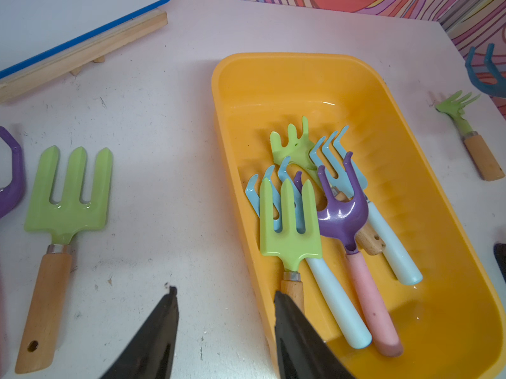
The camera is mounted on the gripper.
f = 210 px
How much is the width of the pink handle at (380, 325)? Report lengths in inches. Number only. 0.9
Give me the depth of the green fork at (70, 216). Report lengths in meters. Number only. 0.210
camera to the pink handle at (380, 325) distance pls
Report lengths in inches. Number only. 8.9
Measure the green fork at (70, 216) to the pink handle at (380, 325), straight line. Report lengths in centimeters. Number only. 33.9
